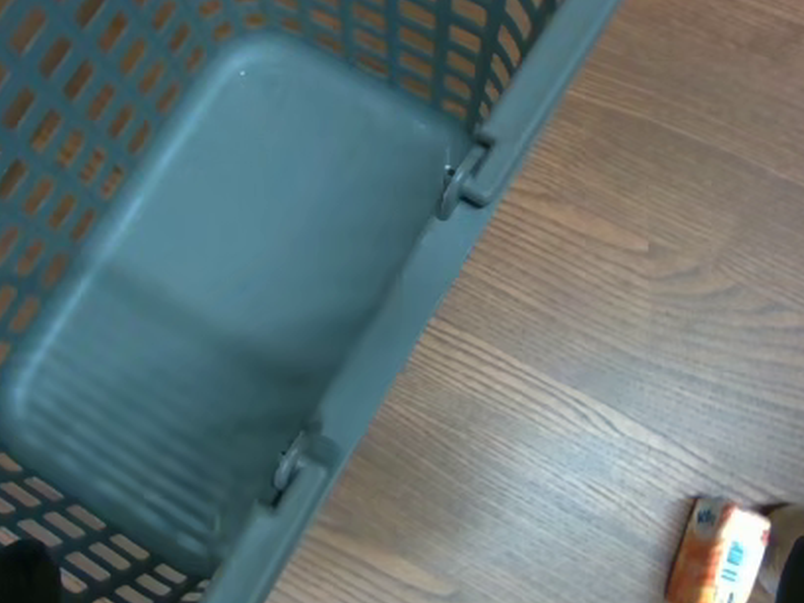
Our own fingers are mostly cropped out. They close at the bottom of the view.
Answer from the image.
- How far is the fingertip position from the basket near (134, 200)?
A. 4.5 cm B. 20.7 cm C. 9.7 cm D. 44.1 cm
- D. 44.1 cm
